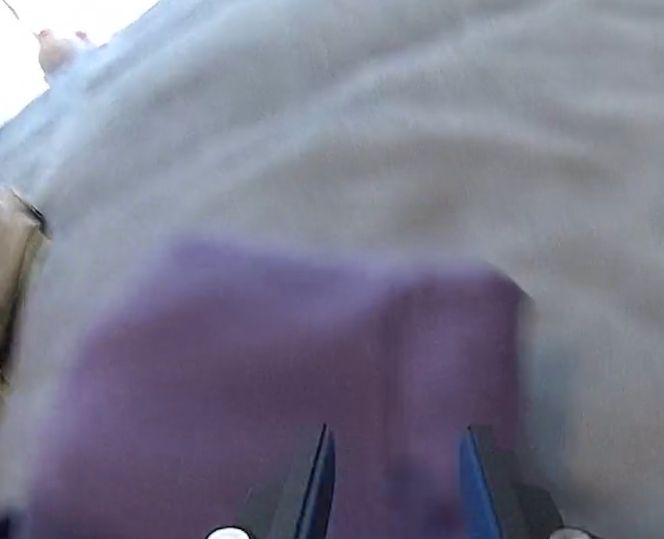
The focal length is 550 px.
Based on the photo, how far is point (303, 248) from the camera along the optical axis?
1.075ft

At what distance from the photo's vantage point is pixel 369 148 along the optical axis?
34.9 centimetres

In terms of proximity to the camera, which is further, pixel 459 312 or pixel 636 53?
pixel 636 53

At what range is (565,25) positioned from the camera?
12.81 inches

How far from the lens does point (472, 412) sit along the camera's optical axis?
0.540 ft

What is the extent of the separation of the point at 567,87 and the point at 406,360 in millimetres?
216

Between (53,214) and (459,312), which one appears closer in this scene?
(459,312)

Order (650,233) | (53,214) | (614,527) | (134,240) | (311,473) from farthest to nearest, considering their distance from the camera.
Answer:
(53,214)
(134,240)
(650,233)
(614,527)
(311,473)

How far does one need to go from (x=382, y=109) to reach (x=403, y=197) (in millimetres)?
90

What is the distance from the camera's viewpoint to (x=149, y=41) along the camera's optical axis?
78.4 centimetres

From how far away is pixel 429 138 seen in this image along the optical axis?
0.325m

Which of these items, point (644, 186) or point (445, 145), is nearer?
point (644, 186)

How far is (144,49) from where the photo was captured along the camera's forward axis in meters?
0.769

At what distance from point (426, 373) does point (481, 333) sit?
0.075 feet

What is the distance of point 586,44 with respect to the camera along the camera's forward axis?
1.001 feet

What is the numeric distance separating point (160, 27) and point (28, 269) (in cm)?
46.3

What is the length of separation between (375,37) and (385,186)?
0.181 m

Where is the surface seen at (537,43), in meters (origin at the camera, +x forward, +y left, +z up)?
(0.329, -0.136, 0.157)

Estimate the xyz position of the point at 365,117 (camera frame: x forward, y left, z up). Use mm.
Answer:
(370, -22, 106)

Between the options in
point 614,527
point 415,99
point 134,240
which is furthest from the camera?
point 134,240

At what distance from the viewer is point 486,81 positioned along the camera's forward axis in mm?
330

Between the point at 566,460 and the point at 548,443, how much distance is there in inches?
0.42

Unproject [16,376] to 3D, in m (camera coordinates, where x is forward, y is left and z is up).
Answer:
(0.465, 0.315, -0.100)
